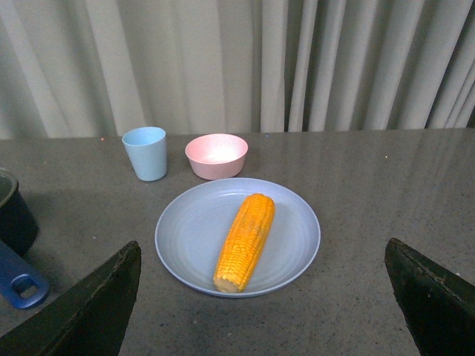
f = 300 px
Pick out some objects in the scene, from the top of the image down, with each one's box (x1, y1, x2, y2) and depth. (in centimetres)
1. white curtain: [0, 0, 475, 139]; 61.7 cm
2. light blue cup: [122, 127, 167, 181]; 49.6 cm
3. pink bowl: [185, 134, 248, 180]; 59.9 cm
4. black pan with blue handle: [0, 168, 49, 309]; 26.7 cm
5. light blue plate: [155, 178, 321, 298]; 42.4 cm
6. yellow corn cob: [214, 194, 275, 293]; 34.1 cm

